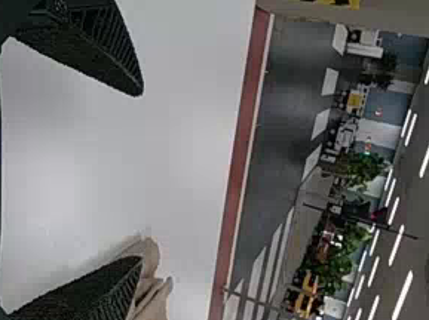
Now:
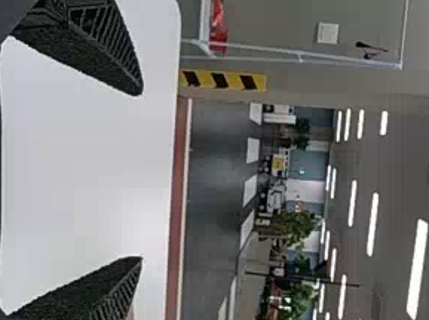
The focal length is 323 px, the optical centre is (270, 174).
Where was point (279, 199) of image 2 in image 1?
[349, 138]
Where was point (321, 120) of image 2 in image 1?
[410, 58]
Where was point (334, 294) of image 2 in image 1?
[388, 241]
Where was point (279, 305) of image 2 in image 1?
[331, 241]
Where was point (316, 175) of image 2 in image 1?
[394, 118]
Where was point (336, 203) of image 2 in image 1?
[409, 151]
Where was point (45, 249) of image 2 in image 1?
[79, 124]
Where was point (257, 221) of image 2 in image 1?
[323, 157]
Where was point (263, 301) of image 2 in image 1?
[316, 234]
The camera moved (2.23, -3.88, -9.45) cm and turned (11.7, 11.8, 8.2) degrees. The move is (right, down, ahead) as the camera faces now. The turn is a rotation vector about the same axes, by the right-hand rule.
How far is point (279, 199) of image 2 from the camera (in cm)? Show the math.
Match in image 1: (349, 138)
Lens distortion: small
With the camera's turn undone = (349, 138) rotated by (-11.7, -11.8, -8.2) degrees = (280, 198)
Parallax in x = 280 − 279 = 1 px, too small to triangulate
Depth by eye ≈ 989.2 cm
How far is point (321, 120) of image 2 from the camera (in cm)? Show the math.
Match in image 1: (410, 58)
Lens distortion: small
With the camera's turn undone = (410, 58) rotated by (-11.7, -11.8, -8.2) degrees = (320, 121)
Parallax in x = 320 − 321 = -1 px, too small to triangulate
Depth by eye ≈ 1121.9 cm
